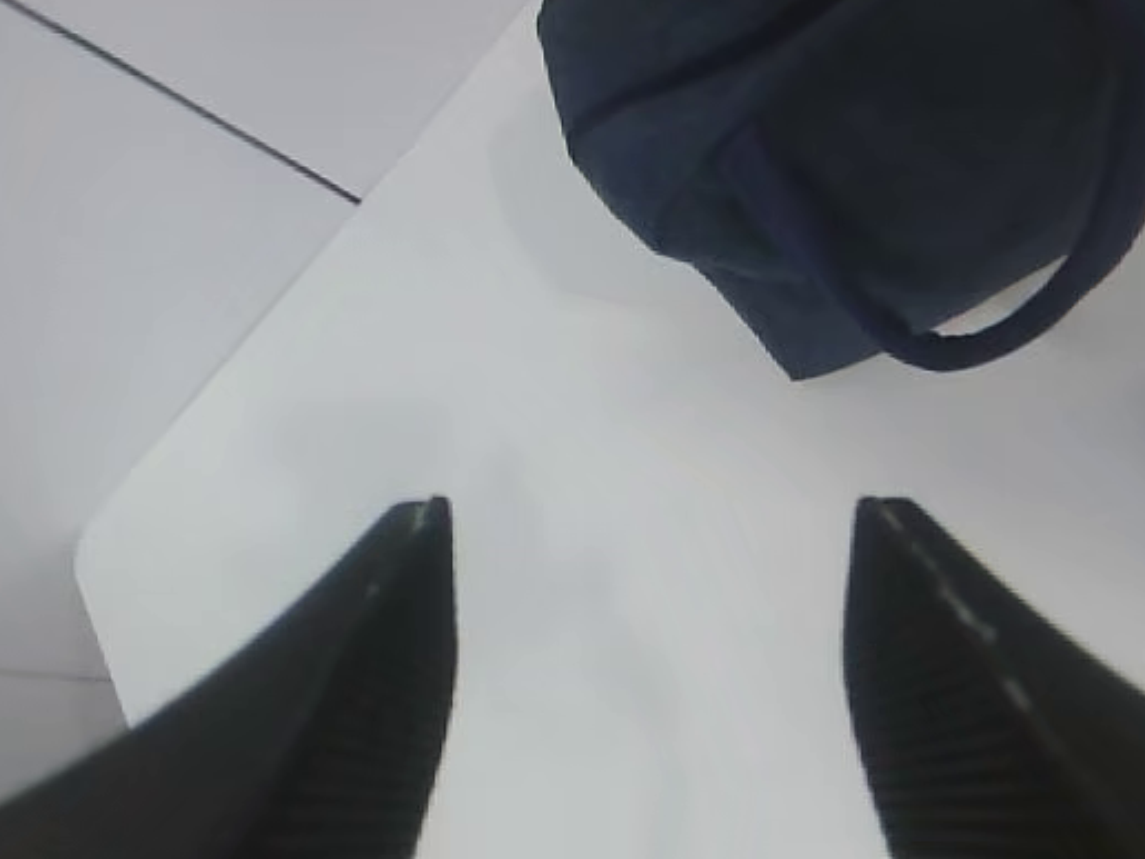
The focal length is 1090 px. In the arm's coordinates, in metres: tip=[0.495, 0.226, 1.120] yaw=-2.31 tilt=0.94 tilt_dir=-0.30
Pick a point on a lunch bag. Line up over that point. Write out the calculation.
Lunch bag: at (917, 41)
Spot straight below the gripper: (1115, 748)
Gap right in the image ≈ 0.001 m
Gap up in the image ≈ 0.185 m
Image right, in the arm's axes = (cos(yaw), sin(yaw)) = (cos(-2.31), sin(-2.31)) = (-0.674, -0.739)
Image up, in the arm's axes = (-sin(yaw), cos(yaw)) = (0.739, -0.674)
Move = gap right × image right + gap up × image up = 0.001 × (-0.674, -0.739) + 0.185 × (0.739, -0.674) = (0.136, -0.125) m
Goal = tip + move = (0.495, 0.226) + (0.136, -0.125) = (0.631, 0.101) m
Length of the move = √(0.136² + (-0.125)²) = 0.185 m
Lined up to begin with (within 0.02 m)? 0.185 ≥ 0.02, so no
